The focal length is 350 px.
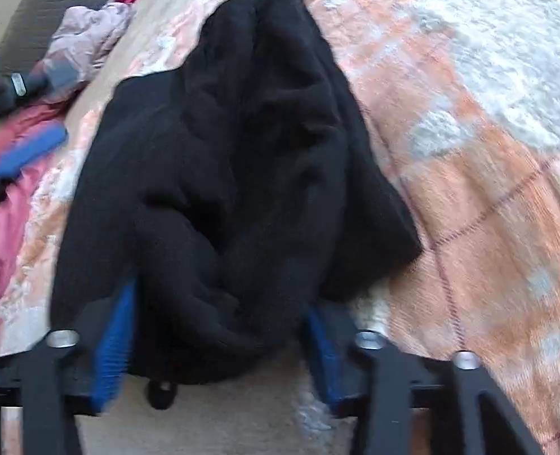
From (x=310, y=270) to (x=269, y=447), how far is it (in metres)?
0.094

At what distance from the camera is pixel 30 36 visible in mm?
1491

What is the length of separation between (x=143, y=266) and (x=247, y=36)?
0.118 metres

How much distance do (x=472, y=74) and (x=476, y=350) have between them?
0.117m

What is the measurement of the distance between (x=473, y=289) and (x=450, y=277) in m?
0.010

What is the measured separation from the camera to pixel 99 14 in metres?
0.917

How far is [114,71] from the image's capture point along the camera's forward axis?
2.415 feet

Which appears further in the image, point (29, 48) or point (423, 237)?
point (29, 48)

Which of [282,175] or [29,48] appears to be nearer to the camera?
[282,175]

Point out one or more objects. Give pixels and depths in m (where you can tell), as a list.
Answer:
- black garment [247,166]: 0.130 m
- bedspread [528,155]

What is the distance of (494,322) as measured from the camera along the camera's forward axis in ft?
0.328

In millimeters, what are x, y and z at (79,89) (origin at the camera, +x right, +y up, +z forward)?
(-677, 470, 972)

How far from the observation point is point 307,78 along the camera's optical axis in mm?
128

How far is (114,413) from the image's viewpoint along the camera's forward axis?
210 mm

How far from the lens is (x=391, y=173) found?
0.496 feet

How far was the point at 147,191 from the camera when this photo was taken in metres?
0.118

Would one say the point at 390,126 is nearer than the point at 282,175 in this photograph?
No

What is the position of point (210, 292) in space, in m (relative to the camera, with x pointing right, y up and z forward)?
(-0.022, -0.021, 0.109)
